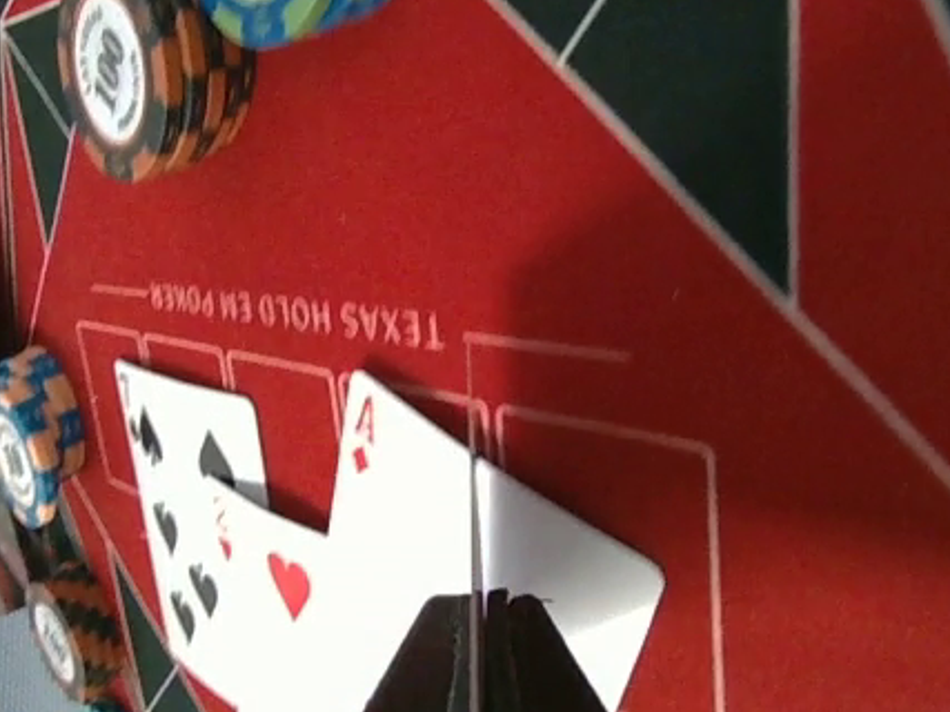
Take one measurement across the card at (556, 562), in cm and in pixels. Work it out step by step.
Real span ≈ 3.3 cm
Edge pixels: (477, 482), (641, 649)
Apparent span = √((641 - 477)² + (649 - 482)²) = 234 px
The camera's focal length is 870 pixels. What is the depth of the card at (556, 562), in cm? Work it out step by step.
Distance = focal length × real span / apparent span = 870 × 3.3 / 234 = 12.3 cm
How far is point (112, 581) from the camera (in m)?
0.258
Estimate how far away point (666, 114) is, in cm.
9.9
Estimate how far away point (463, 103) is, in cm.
11.9
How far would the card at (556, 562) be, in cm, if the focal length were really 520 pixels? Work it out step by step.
Distance = focal length × real span / apparent span = 520 × 3.3 / 234 = 7.3 cm
